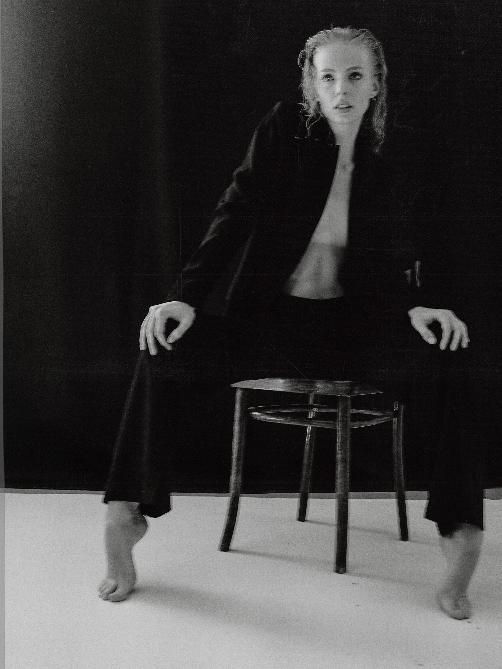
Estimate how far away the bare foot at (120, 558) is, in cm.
151.7
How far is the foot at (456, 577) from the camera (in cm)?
143.7
